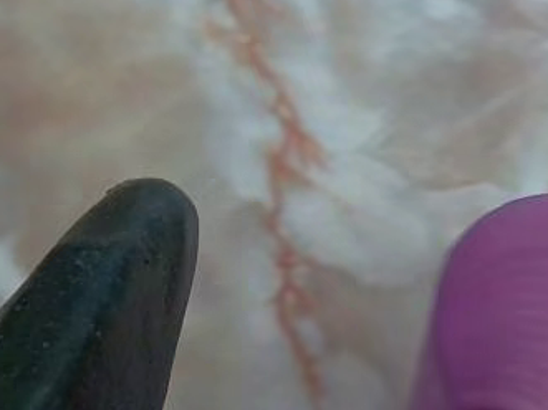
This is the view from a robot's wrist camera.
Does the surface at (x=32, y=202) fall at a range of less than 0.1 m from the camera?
No.

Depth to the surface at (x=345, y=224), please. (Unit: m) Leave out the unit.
0.246

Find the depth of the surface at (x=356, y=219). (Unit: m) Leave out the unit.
0.247

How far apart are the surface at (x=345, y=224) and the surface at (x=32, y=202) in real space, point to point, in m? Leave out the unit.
0.109

